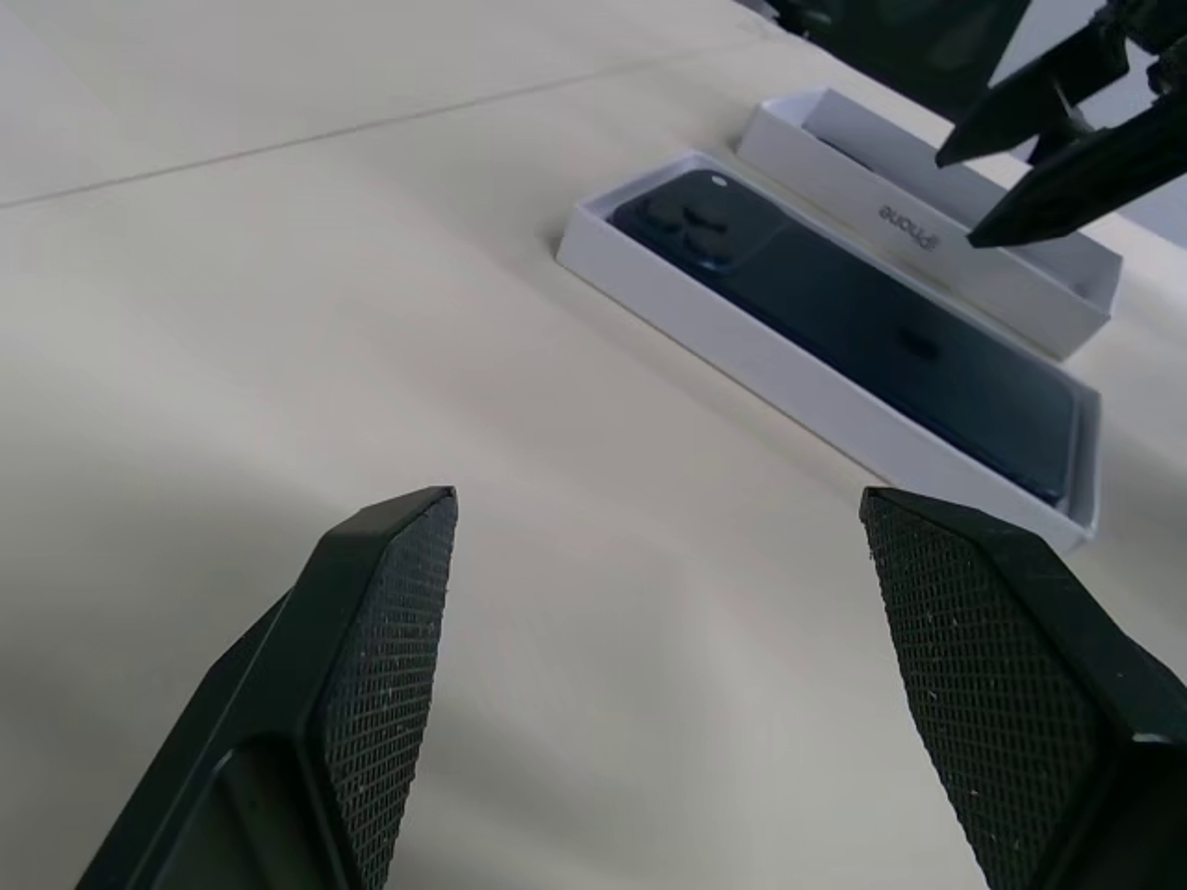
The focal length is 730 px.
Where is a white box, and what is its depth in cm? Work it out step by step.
Position in the image: (928, 216)
Edges: (752, 113), (1108, 320)
Apparent size = sqrt((1108 - 752)^2 + (320 - 113)^2) = 412 px
Physical size ≈ 18.2 cm
Distance = focal length * physical size / apparent size = 730 * 18.2 / 412 = 32.2 cm
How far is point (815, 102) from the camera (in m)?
0.408
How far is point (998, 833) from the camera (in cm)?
6.8
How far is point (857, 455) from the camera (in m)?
0.217
